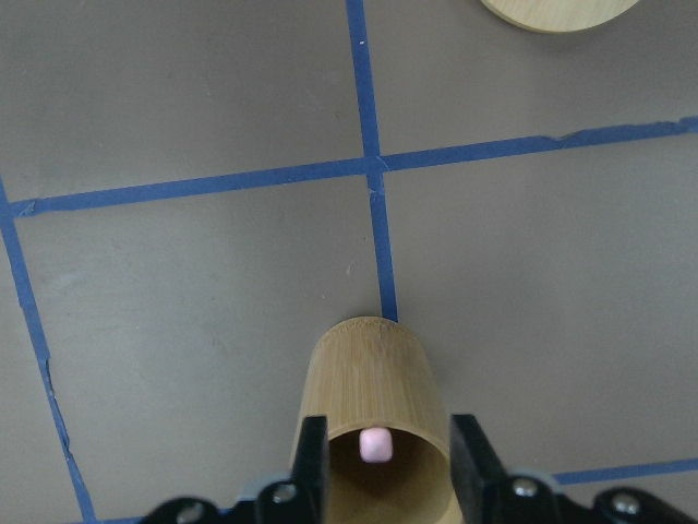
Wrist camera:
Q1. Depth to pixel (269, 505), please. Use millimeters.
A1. Looks like 108mm.

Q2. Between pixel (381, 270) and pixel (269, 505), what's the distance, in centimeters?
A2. Around 22.9cm.

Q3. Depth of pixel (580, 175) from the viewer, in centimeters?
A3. It's 31.2cm away.

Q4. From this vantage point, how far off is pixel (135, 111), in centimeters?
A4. Roughly 30.4cm from the viewpoint.

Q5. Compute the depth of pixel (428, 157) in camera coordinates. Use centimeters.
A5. The camera is 31.0cm from pixel (428, 157).

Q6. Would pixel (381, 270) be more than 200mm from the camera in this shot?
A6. yes

